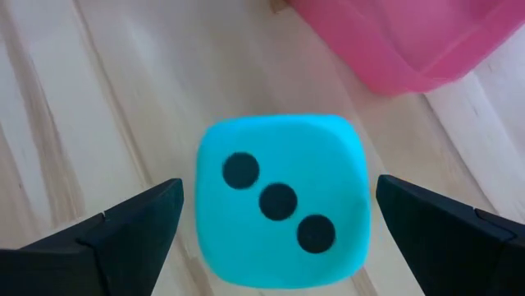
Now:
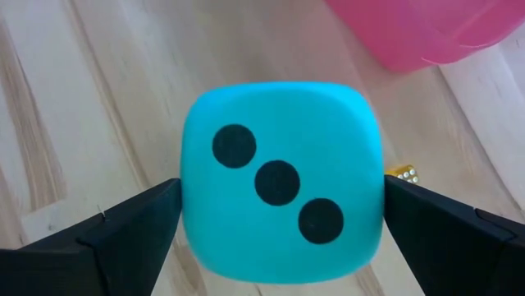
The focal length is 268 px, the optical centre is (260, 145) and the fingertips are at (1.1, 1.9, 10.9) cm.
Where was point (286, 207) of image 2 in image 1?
[286, 222]
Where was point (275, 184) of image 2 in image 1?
[276, 202]
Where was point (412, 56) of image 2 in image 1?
[394, 84]
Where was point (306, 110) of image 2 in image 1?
[301, 138]
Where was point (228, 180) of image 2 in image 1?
[235, 199]
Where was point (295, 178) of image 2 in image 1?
[293, 197]
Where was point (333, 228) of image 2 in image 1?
[327, 240]
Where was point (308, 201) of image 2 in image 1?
[305, 217]
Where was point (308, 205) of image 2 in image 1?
[304, 220]
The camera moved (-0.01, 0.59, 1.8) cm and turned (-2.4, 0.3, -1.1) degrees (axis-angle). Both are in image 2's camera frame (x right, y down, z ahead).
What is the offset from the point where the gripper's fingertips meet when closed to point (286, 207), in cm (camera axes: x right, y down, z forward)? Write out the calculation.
In image 1: (286, 222)
Lens distortion: small
Corrected for the turn = (286, 222) rotated by (2.4, -0.3, 1.1) degrees = (283, 210)
Disparity in x = 283 - 286 = -3 px, too small to triangulate
Depth by eye ~ 10.2 cm
Right of the camera = (x - centre x) * depth / focal length = (286 - 260) * 10.2 / 268 = 1.0 cm
Down from the camera = (y - centre y) * depth / focal length = (207 - 145) * 10.2 / 268 = 2.4 cm
Offset = (right, down, depth) - fingertips = (1.0, 2.4, 10.2) - (1.1, 1.9, 10.9) = (-0.1, 0.5, -0.7) cm
Between the fingers? yes
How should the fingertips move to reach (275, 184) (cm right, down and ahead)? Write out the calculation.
In image 1: (276, 202)
Lens distortion: small
Corrected for the turn = (276, 202) rotated by (2.4, -0.3, 1.1) degrees = (273, 191)
Disparity in y = 191 - 184 = 7 px, too small to triangulate
Depth by eye ~ 10.2 cm
Right of the camera = (x - centre x) * depth / focal length = (275 - 260) * 10.2 / 268 = 0.6 cm
Down from the camera = (y - centre y) * depth / focal length = (184 - 145) * 10.2 / 268 = 1.5 cm
Offset = (right, down, depth) - fingertips = (0.6, 1.5, 10.2) - (1.1, 1.9, 10.9) = (-0.5, -0.4, -0.7) cm
Between the fingers? yes
